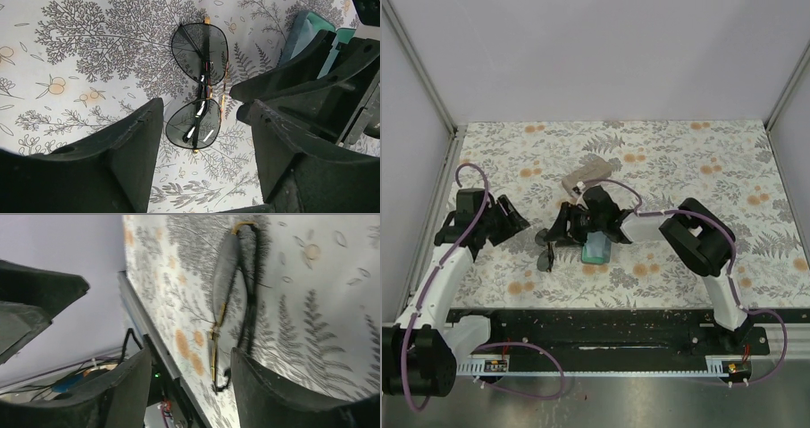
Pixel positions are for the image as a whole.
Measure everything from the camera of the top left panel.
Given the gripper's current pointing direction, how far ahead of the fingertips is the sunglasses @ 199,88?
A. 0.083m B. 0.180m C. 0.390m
A. 0.083m

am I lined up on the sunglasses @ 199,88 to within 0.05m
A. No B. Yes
A. No

